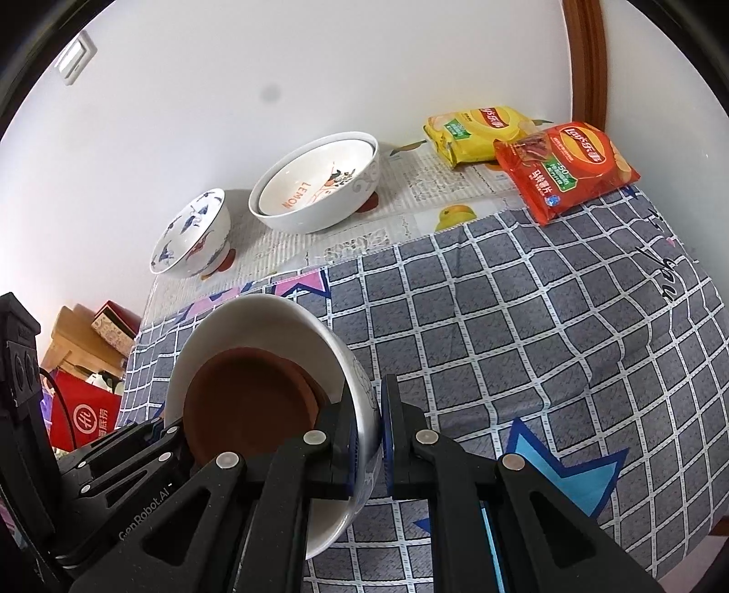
The z-distance from the camera to the spot at (218, 156) is 38.2 cm.
The range offset of the table seen at (546, 342) beyond the bowl seen at (273, 319) is 7.3 cm.
Of the spot at (459, 243) and the spot at (231, 272), the one farther from the camera is the spot at (231, 272).
The picture puts the spot at (230, 387) at a depth of 11.9 cm.
